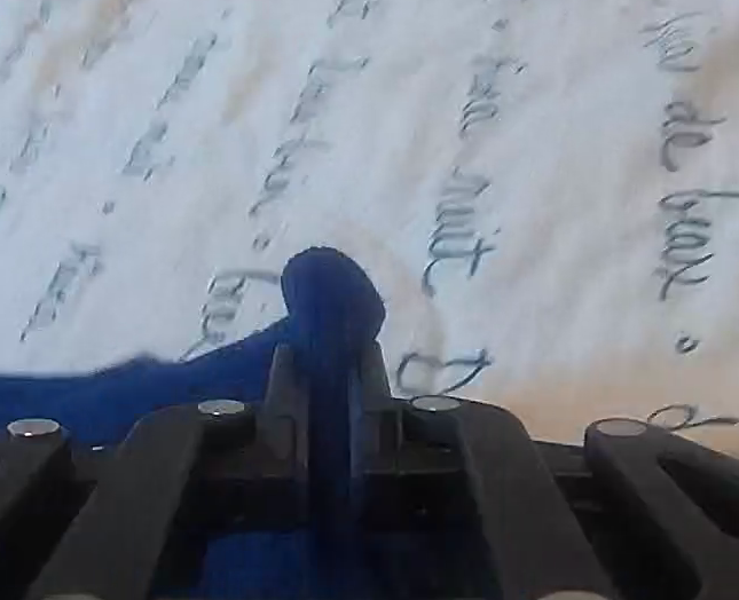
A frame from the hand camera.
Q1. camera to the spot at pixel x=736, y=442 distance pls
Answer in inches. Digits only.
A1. 6.9

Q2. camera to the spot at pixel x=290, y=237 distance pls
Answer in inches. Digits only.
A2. 10.5

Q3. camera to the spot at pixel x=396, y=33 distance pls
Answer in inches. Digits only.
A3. 12.6

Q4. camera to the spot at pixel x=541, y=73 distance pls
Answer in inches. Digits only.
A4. 10.9

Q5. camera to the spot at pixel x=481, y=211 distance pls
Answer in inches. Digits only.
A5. 9.8

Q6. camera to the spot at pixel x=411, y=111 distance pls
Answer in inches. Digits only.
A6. 11.3

